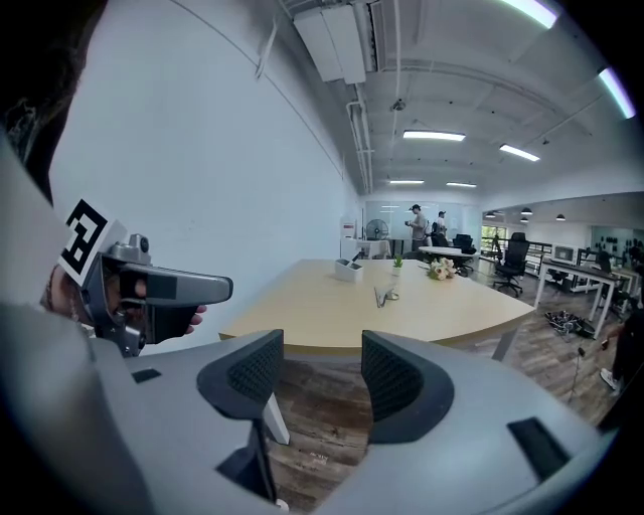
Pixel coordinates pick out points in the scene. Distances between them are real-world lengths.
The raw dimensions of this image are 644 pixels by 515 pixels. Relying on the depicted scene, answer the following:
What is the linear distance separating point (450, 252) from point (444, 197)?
4.04 meters

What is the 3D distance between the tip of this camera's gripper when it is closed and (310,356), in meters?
0.26

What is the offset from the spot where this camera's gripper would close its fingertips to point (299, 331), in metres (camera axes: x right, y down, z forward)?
(-0.047, 0.125, 0.233)

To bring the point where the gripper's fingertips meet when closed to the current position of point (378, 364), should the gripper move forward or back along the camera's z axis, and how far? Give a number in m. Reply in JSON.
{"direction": "back", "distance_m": 0.023}

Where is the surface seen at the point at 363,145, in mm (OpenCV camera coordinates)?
(915, -2437, 2842)

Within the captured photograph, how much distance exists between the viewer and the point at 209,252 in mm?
566

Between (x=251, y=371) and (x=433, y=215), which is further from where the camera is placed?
(x=433, y=215)

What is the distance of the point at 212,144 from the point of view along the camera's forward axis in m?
0.50

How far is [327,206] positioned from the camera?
215.3 cm

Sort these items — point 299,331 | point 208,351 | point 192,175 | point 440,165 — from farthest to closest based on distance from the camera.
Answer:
point 440,165 → point 192,175 → point 299,331 → point 208,351

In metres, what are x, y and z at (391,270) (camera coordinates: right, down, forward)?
(0.437, 0.084, 0.902)

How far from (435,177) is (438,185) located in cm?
33.3

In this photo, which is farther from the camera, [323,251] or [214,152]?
[323,251]

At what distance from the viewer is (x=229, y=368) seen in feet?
0.18

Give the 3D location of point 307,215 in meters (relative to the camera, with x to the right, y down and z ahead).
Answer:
(-0.148, -0.418, 1.523)

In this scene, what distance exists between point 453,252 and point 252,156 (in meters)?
2.60

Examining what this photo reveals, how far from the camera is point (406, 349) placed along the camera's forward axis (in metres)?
0.07

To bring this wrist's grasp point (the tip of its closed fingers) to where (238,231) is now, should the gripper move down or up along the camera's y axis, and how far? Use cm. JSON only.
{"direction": "up", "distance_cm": 18.0}

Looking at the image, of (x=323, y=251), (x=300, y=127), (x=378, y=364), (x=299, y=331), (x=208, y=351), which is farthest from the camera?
(x=323, y=251)

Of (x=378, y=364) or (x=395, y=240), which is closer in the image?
(x=378, y=364)

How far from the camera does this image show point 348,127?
2725 mm

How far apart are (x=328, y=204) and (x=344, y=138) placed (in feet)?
7.43

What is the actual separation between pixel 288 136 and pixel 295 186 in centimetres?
44.5

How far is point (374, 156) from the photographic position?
427.4 centimetres

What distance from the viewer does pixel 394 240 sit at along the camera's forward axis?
15.463 feet

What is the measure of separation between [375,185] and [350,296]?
18.230ft

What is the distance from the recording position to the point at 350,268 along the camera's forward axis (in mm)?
756
